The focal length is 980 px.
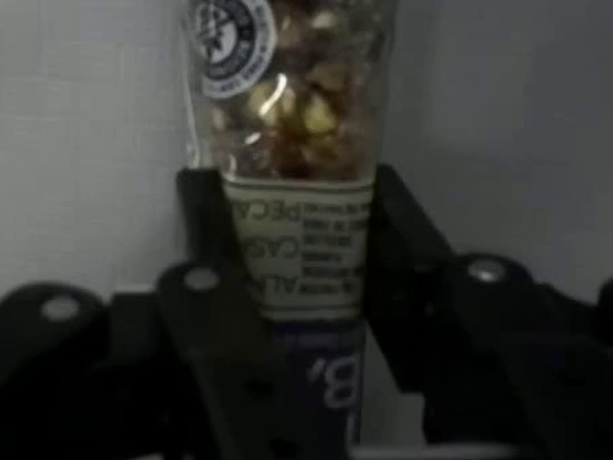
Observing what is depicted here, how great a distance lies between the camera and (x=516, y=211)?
207 mm

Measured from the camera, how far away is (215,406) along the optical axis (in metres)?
0.095

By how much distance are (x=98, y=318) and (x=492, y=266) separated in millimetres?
52

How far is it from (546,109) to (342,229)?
60mm

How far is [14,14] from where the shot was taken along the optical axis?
18.3 centimetres

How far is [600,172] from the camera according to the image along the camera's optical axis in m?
0.204

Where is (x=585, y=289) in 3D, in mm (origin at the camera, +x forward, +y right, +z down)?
(215, 55, 11)

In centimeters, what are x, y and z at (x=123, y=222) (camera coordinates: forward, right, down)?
(20.3, -3.8, -0.1)

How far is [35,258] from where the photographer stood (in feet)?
0.676

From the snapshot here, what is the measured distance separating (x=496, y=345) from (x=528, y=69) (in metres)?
0.095

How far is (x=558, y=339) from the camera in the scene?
113mm

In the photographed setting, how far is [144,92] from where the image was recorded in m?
0.192

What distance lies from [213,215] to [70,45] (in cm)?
6.2

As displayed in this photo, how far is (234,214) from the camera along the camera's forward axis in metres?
0.156

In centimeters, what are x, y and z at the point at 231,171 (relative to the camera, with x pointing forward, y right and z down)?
(15.5, -1.2, -0.9)

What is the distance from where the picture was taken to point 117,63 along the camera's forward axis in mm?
189
